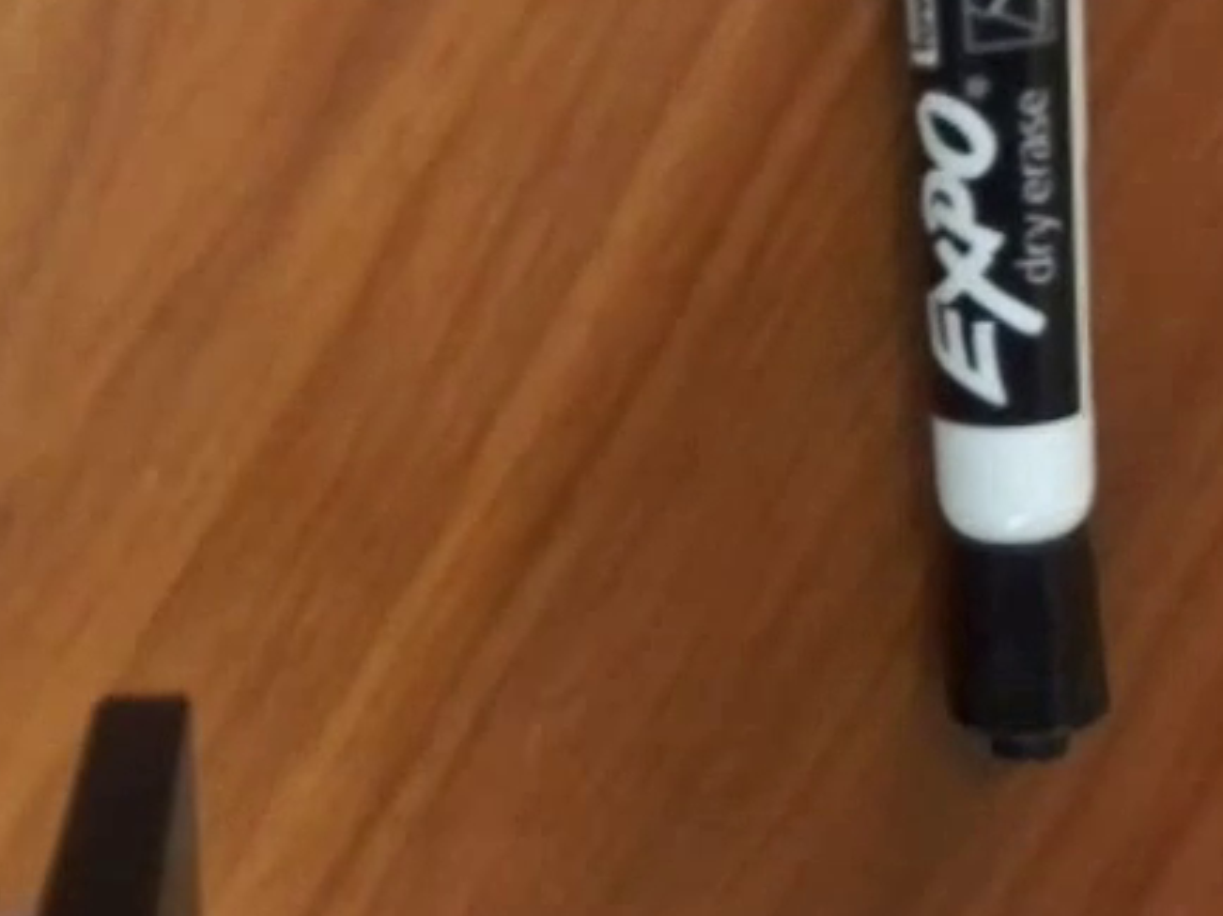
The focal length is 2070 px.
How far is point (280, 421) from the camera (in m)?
0.230
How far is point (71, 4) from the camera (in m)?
0.214
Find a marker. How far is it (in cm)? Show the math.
Location: (993, 114)
Edge pixels: (910, 198), (1085, 193)
Span in the image = sqrt((1085 - 910)^2 + (198 - 193)^2) = 175 px
Physical span: about 1.8 cm
Distance from the camera = focal length * physical span / span in the image = 2070 * 1.8 / 175 = 21.3 cm
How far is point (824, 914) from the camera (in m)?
0.255
